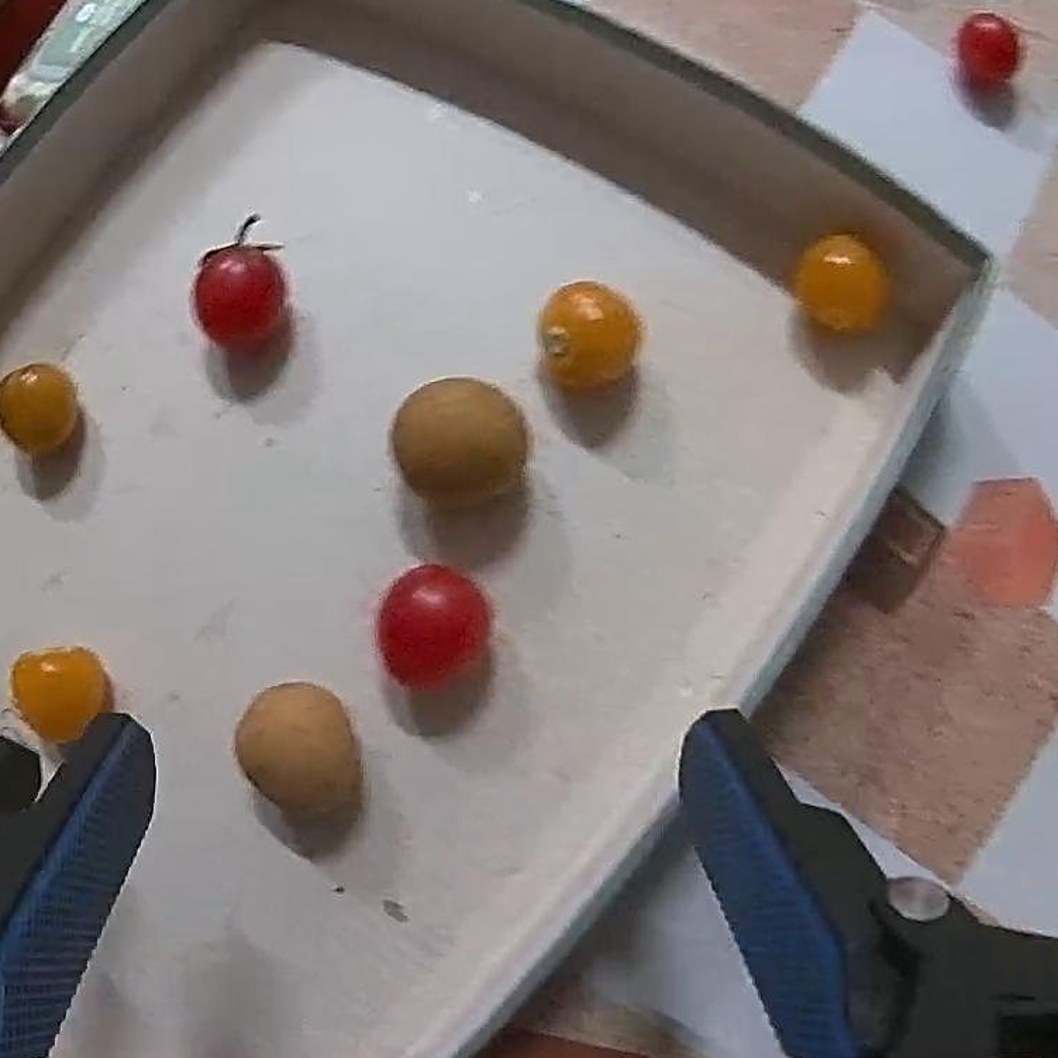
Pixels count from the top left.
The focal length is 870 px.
(1) How wide do my fingers need to spread to hold the red tomato located at 431,624? Tell me briefly.
Solution: roughly 22 millimeters
(2) Any idea how wide the brown fruit located at 454,440 is? Tell me briefly.
Solution: 27 millimeters wide.
(3) How far away does the red tomato located at 431,624 sit from the point where this was shot? Tell me briefly.
Solution: Somewhere near 160 millimeters.
(4) How far off is the brown fruit located at 454,440 from whoever took this picture? Tell me briefly.
Solution: 163 millimeters, roughly.
